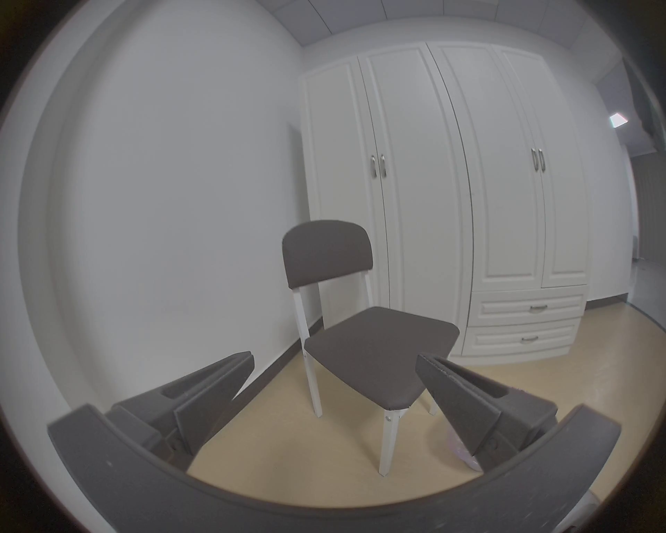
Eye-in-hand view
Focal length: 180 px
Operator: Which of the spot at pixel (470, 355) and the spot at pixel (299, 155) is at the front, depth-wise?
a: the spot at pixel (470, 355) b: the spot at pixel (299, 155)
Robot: a: the spot at pixel (470, 355)
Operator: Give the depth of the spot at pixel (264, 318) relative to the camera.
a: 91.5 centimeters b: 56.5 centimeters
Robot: a: 91.5 centimeters
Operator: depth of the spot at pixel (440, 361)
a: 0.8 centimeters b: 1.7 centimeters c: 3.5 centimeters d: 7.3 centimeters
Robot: d: 7.3 centimeters
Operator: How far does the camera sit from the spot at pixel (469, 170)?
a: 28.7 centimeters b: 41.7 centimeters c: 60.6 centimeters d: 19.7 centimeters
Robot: c: 60.6 centimeters
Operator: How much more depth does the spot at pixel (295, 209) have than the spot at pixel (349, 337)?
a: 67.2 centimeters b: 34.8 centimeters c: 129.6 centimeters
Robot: a: 67.2 centimeters
